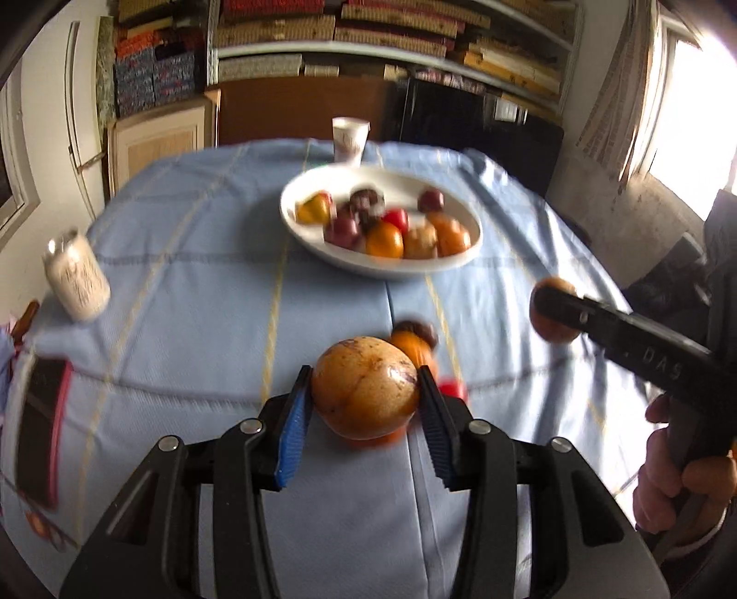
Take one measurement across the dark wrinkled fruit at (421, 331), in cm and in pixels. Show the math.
Physical span ~ 3.4 cm
Opposite edges: (398, 323), (437, 338)
Span in pixels = sqrt((437 - 398)**2 + (338 - 323)**2) = 42 px
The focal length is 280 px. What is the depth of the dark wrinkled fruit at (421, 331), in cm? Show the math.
Distance from the camera = focal length * physical span / span in pixels = 280 * 3.4 / 42 = 22.7 cm
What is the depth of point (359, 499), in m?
0.151
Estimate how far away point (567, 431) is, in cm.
19.0
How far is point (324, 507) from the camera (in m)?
0.144
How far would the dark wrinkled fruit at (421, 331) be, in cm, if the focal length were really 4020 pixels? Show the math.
Distance from the camera = focal length * physical span / span in pixels = 4020 * 3.4 / 42 = 325.4 cm
